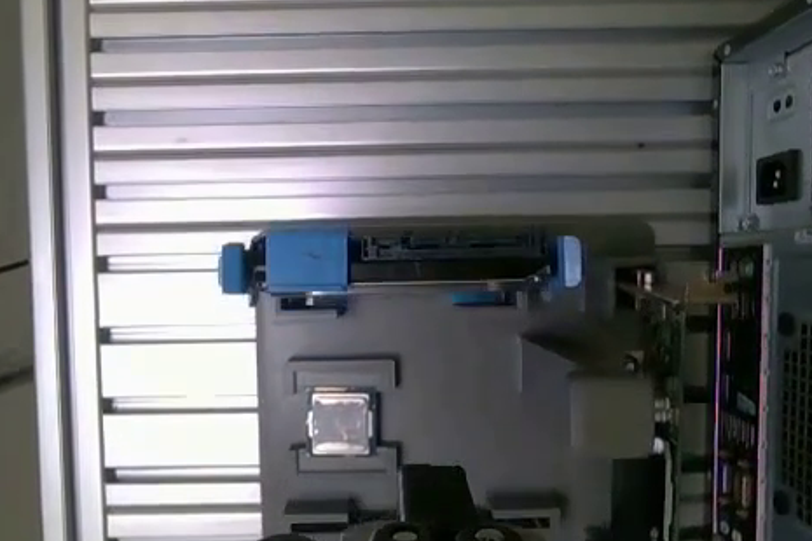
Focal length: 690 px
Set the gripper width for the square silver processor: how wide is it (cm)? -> 3.5
